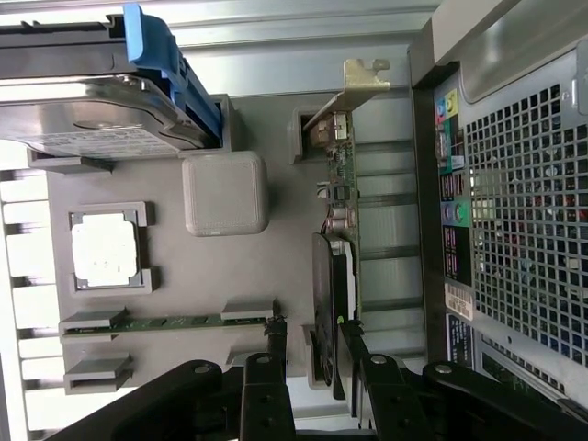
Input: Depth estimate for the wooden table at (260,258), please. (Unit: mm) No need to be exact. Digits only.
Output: not visible
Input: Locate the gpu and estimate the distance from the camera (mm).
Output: (333,239), 199 mm
